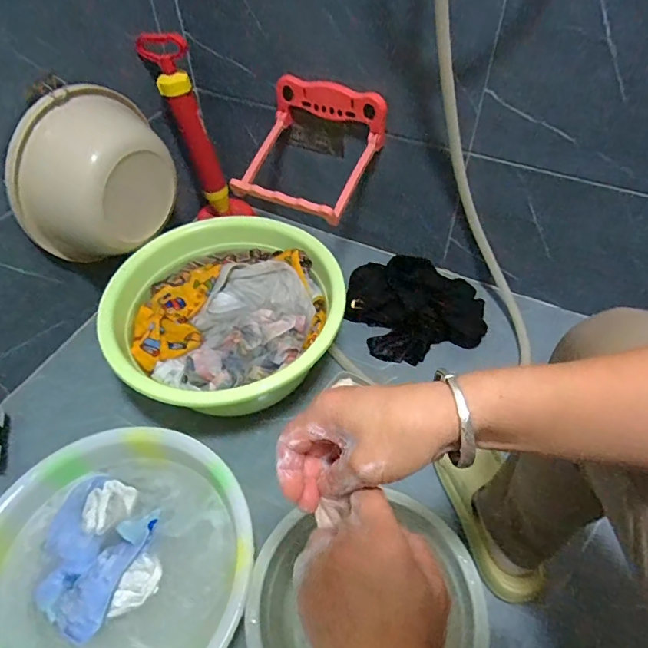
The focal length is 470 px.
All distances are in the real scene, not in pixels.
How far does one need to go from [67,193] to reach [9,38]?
0.227 m

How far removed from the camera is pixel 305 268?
863 mm

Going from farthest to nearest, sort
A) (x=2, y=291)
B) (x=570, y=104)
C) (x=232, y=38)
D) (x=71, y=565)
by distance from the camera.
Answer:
(x=232, y=38)
(x=2, y=291)
(x=570, y=104)
(x=71, y=565)

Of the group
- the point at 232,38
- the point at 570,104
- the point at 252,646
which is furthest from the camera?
the point at 232,38

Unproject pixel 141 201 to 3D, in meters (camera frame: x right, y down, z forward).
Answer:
(-0.320, -0.215, 0.821)

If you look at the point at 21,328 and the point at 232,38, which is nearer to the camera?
the point at 21,328

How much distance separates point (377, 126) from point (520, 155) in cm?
25.8

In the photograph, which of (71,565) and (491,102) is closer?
(71,565)

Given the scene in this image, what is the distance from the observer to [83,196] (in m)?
0.780

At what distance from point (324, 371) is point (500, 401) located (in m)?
0.604

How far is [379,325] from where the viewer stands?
37.28 inches

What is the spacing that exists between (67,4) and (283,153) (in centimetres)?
44.1

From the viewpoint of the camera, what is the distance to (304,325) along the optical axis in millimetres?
795

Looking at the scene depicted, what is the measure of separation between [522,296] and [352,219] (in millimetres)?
402

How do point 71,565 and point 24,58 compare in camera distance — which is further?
point 24,58

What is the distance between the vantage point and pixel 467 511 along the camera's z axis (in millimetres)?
673

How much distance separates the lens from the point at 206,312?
2.706 feet

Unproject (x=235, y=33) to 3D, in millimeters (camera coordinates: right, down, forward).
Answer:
(-174, -571, 919)

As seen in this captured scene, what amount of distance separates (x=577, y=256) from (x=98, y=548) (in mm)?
934

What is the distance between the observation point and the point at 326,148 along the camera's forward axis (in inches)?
37.98

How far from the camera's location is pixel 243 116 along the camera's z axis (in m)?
1.054

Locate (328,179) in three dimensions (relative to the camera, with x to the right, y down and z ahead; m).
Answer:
(0.011, -0.317, 1.024)

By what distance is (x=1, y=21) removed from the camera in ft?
2.236
